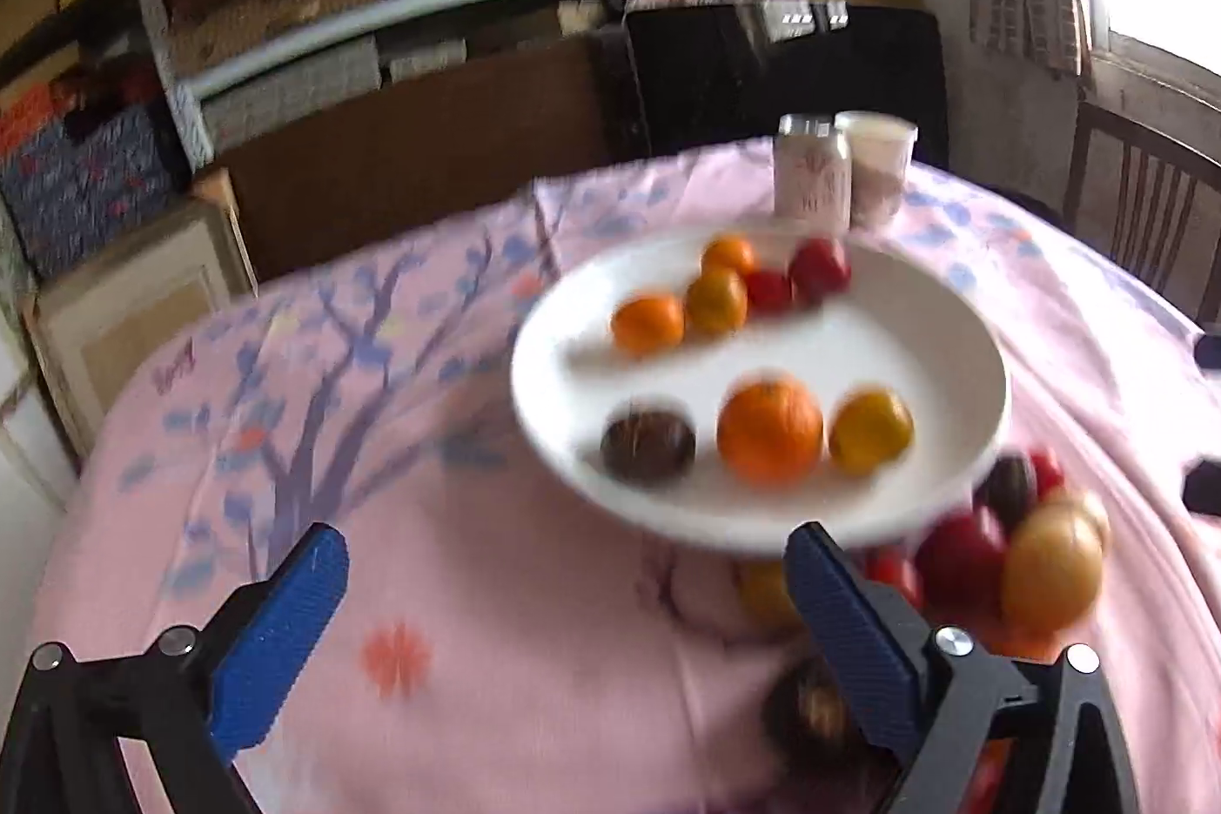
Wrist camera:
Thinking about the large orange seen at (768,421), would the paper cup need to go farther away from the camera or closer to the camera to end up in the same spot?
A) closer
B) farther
A)
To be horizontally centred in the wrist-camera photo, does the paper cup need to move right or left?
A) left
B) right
A)
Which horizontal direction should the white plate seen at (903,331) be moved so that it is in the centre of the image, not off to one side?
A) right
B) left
B)
